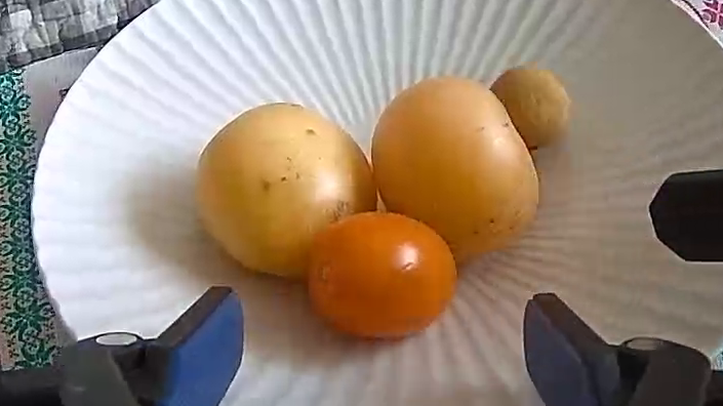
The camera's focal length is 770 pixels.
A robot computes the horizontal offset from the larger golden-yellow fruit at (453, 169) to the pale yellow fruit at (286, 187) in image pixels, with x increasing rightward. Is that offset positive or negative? negative
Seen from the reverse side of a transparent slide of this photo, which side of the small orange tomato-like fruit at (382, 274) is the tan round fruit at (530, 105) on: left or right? left
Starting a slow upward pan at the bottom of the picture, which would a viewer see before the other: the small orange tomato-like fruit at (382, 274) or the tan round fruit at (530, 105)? the small orange tomato-like fruit
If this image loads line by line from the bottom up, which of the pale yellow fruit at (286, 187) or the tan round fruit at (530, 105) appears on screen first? the pale yellow fruit
